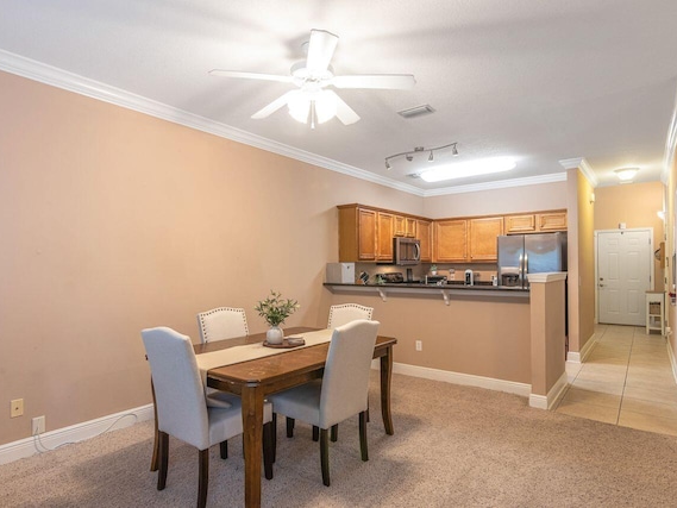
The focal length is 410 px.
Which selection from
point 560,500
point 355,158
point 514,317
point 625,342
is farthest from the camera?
point 625,342

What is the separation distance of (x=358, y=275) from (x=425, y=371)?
172 centimetres

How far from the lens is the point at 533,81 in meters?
3.12

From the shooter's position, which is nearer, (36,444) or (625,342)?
(36,444)

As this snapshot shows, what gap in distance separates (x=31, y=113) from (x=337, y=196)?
137 inches

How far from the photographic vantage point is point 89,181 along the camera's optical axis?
122 inches

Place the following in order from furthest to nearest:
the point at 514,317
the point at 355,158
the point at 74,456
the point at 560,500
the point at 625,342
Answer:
the point at 625,342, the point at 355,158, the point at 514,317, the point at 74,456, the point at 560,500

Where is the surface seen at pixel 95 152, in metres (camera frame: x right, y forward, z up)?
(-1.86, 3.13, 0.78)

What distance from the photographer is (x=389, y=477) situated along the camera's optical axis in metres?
2.50

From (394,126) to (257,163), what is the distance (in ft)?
4.88

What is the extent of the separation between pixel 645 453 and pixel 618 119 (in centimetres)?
287

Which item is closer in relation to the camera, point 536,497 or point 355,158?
point 536,497

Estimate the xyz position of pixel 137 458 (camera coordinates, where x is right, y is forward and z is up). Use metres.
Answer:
(-1.34, 2.72, -1.36)

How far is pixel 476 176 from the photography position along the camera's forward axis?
21.0 ft

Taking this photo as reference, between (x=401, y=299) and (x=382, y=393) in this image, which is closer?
(x=382, y=393)

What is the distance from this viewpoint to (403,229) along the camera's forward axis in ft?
21.3

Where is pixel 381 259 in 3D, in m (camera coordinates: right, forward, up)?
(0.60, 5.89, -0.08)

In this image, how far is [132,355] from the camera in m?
3.33

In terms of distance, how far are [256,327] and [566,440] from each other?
288 cm

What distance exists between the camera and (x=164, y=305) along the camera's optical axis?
3539 millimetres

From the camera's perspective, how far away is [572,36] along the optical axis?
2.51m

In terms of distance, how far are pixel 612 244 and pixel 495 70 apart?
22.0ft

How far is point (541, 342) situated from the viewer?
12.1ft
